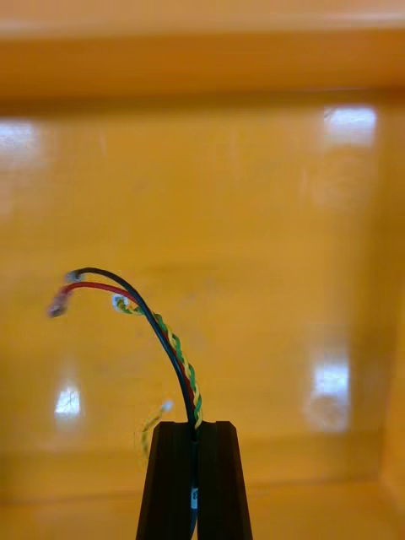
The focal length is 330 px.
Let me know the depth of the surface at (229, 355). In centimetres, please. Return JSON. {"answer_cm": 21.8}
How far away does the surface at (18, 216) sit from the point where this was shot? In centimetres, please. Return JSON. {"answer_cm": 18.8}
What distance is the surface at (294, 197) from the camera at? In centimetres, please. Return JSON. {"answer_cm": 19.3}
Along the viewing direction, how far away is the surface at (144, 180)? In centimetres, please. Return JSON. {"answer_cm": 18.6}
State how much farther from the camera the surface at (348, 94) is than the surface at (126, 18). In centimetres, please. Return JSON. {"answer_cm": 7.1}
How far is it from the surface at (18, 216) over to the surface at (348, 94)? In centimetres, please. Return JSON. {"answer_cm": 19.4}
